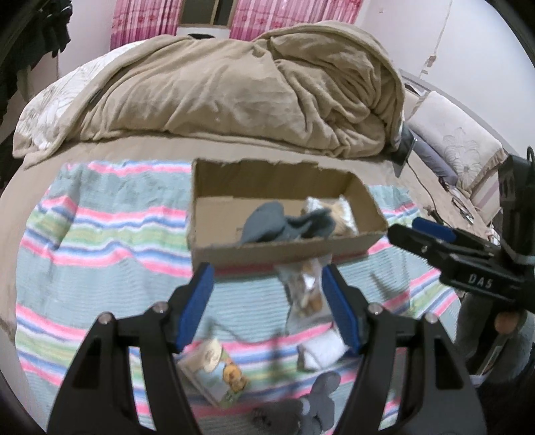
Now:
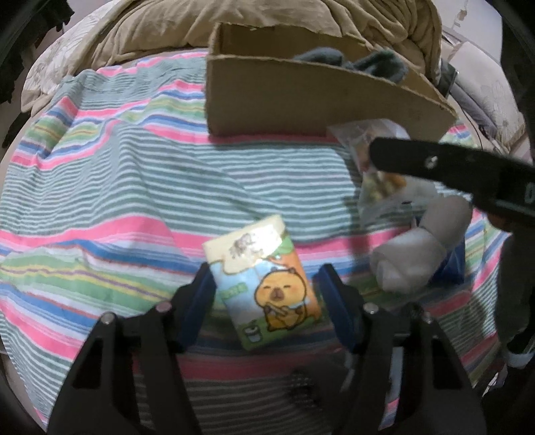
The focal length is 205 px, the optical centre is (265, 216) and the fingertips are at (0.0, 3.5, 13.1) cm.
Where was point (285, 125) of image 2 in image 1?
[245, 266]
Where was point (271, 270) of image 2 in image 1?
[225, 365]
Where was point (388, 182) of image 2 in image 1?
[309, 308]
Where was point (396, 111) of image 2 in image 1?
[327, 249]
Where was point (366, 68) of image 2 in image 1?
[304, 224]
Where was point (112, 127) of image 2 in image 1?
[117, 251]
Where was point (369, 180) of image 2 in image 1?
[296, 307]
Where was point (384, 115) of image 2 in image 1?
[317, 253]
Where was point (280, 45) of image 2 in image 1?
[244, 176]
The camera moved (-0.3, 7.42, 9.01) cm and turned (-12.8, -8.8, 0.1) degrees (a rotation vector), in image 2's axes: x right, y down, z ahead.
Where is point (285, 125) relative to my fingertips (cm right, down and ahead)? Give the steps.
Match in image 1: (245, 266)
Lens distortion: too large to triangulate
Estimated depth ≈ 14.4 cm
Right of the camera ≈ 1.5 cm
Down from the camera ≈ -6.9 cm
From the fingertips = (right, down, depth) − fingertips = (1.5, -6.9, 14.4) − (0.0, 3.5, 13.1) = (1.5, -10.4, 1.3) cm
If I closed now, would that point be between the fingertips? no
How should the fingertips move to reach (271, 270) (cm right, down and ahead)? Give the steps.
Match in image 1: (225, 365)
Lens distortion: too large to triangulate
Estimated depth ≈ 9.7 cm
Right of the camera = (x − centre x) × depth / focal length = (271 − 265) × 9.7 / 205 = 0.3 cm
Down from the camera = (y − centre y) × depth / focal length = (270 − 216) × 9.7 / 205 = 2.6 cm
From the fingertips = (right, down, depth) − fingertips = (0.3, 2.6, 9.7) − (0.0, 3.5, 13.1) = (0.3, -0.9, -3.4) cm
If I closed now, would that point be between the fingertips? maybe
